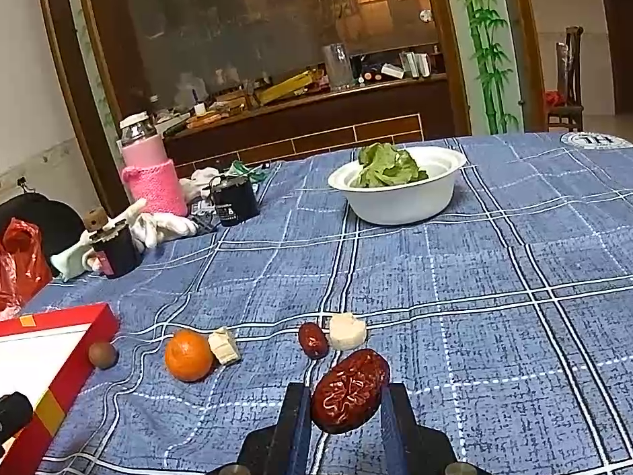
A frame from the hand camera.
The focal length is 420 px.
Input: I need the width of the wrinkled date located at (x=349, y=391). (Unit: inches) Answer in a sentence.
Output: The real width of the wrinkled date located at (x=349, y=391) is roughly 0.7 inches.
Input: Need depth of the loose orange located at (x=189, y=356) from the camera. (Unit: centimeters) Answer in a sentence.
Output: Along the camera's viewing axis, the loose orange located at (x=189, y=356) is 26.3 centimeters out.
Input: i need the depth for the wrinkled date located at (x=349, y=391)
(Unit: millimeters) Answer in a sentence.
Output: The wrinkled date located at (x=349, y=391) appears at a camera distance of 119 millimeters.
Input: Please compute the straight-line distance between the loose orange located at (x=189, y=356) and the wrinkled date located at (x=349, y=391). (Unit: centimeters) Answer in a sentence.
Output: Measured point to point, the loose orange located at (x=189, y=356) and the wrinkled date located at (x=349, y=391) are 17.9 centimeters apart.
